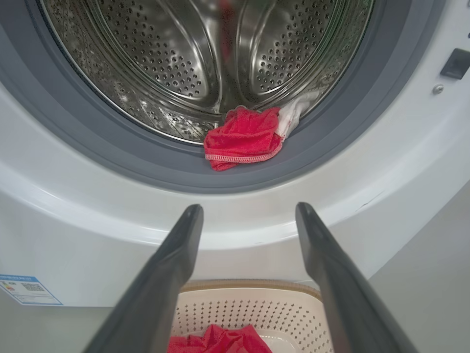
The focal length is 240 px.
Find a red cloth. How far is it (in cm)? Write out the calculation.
Pixel: (243, 141)
Opposite edges: (203, 145), (277, 127)
Span in the image = sqrt((277 - 203)^2 + (145 - 127)^2) = 76 px
True span ≈ 8.6 cm
Distance = focal length * true span / span in the image = 240 * 8.6 / 76 = 27.2 cm
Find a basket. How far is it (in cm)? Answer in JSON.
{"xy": [274, 305], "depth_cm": 40.2}
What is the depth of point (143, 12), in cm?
44.1
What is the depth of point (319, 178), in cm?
26.9
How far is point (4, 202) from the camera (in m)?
0.223
